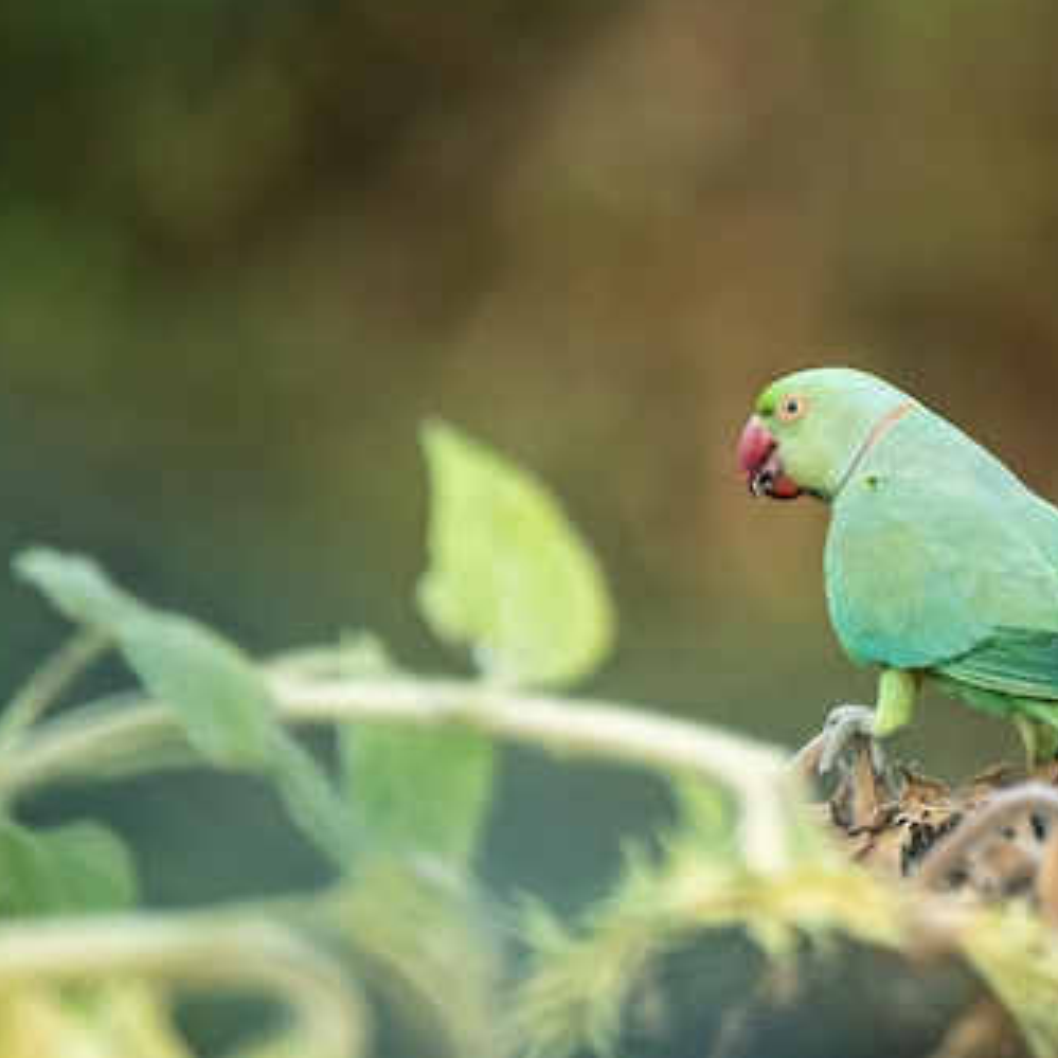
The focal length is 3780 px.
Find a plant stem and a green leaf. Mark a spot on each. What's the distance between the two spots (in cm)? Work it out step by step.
Plant stem: at (344, 697), depth ≈ 120.5 cm
Green leaf: at (201, 691), depth ≈ 117.3 cm
Offset in the image plane ≈ 4.1 cm
Depth offset = 120.5 - 117.3 = 3.2 cm
Total distance = √(offset in the image plane² + depth offset²) = √(4.1² + 3.2²) = 5.2 cm
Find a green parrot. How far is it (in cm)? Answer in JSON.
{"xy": [1005, 611], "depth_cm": 169.5}
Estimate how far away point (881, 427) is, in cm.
183.5
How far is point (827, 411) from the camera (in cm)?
186.3
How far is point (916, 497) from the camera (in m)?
1.747
